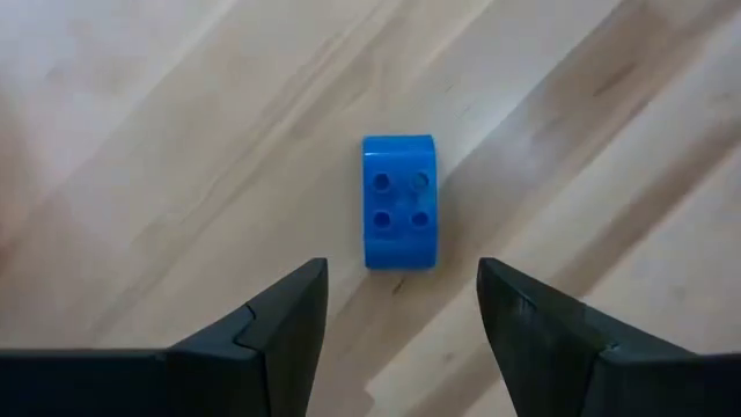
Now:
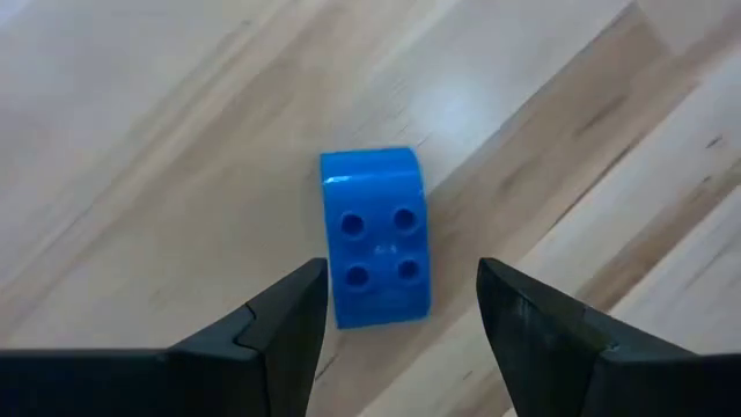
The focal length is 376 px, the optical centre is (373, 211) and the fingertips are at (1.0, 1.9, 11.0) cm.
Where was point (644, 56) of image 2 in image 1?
[649, 29]
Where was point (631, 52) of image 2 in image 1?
[638, 27]
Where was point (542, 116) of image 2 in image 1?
[562, 84]
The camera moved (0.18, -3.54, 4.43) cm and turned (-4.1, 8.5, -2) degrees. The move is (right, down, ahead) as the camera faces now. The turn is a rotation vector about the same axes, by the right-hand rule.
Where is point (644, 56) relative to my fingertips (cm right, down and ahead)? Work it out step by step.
Same point in image 1: (649, 29)
Lens distortion: small
With the camera's turn undone = (649, 29) rotated by (4.1, -8.5, 2) degrees = (585, 22)
Disparity in x = 585 - 644 = -59 px
Pixels from centre = 585 - 373 = 212 px
Depth = (focal length * move right - pixels from centre * move ahead) / disparity = (376 * 0.18 - 212 * 4.43) / (-59) = (67.68 - 939.16) / (-59) = -871.48 / (-59) = 14.8 cm
Right of the camera: about 10.8 cm
Down from the camera: about -6.2 cm
From the fingertips = (right, down, depth) - fingertips = (10.8, -6.2, 14.8) - (1.0, 1.9, 11.0) = (9.8, -8.1, 3.8) cm
Between the fingers? no
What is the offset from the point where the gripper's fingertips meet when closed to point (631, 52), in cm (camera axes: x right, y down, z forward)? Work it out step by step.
Same point in image 1: (638, 27)
Lens distortion: small
With the camera's turn undone = (638, 27) rotated by (4.1, -8.5, 2) degrees = (576, 19)
Disparity in x = 576 - 631 = -55 px
Pixels from centre = 576 - 373 = 203 px
Depth = (focal length * move right - pixels from centre * move ahead) / disparity = (376 * 0.18 - 203 * 4.43) / (-55) = (67.68 - 899.29) / (-55) = -831.61 / (-55) = 15.1 cm
Right of the camera: about 10.5 cm
Down from the camera: about -6.5 cm
From the fingertips = (right, down, depth) - fingertips = (10.5, -6.5, 15.1) - (1.0, 1.9, 11.0) = (9.5, -8.4, 4.1) cm
Between the fingers? no
